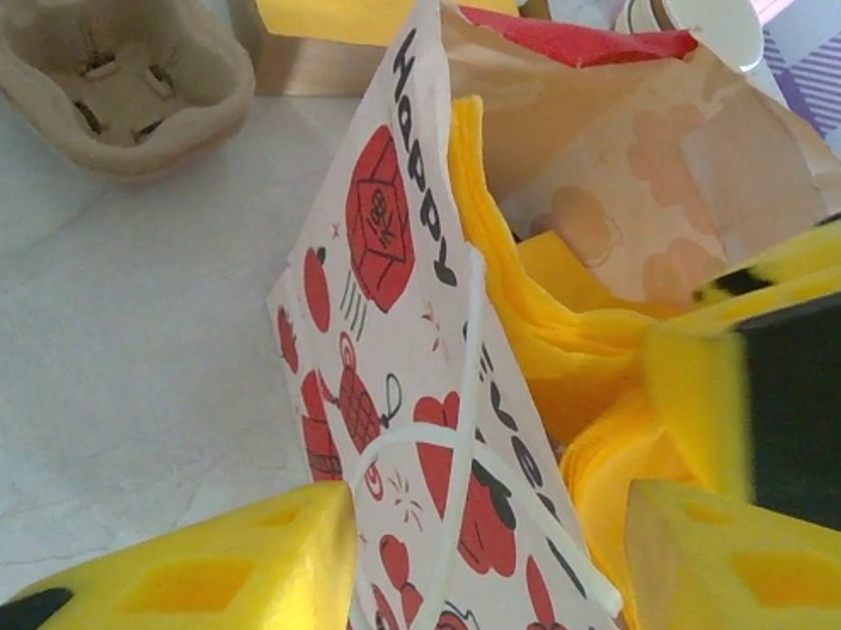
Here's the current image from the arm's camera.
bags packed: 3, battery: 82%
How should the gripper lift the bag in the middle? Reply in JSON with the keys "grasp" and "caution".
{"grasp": "close the fingers on the white handles and lift straight up", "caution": "move slowly so the paper does not tear and the contents do not spill"}

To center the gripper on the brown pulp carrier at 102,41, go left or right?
Left

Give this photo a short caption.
Gripper over an open printed paper bag

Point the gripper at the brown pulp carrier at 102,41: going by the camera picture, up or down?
Up

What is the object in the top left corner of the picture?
It is a brown molded pulp cup carrier.

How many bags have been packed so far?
So far, 3 bags have been packed.

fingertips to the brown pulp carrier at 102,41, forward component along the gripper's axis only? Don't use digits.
Thirty centimetres

